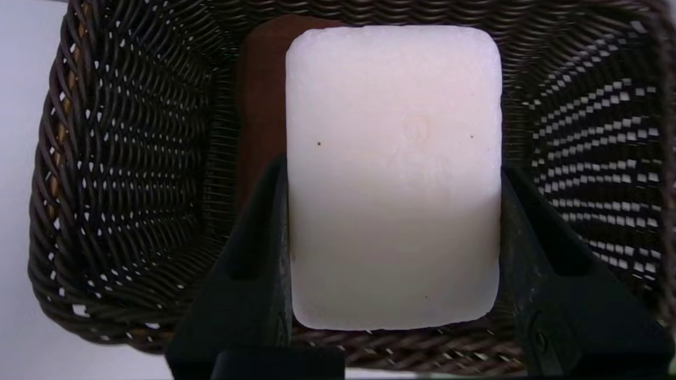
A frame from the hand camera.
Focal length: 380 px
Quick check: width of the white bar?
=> ~6.2 cm.
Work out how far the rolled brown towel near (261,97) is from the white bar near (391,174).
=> ~17.1 cm.
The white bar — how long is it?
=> ~8.8 cm.
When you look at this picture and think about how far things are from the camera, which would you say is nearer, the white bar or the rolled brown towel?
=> The white bar.
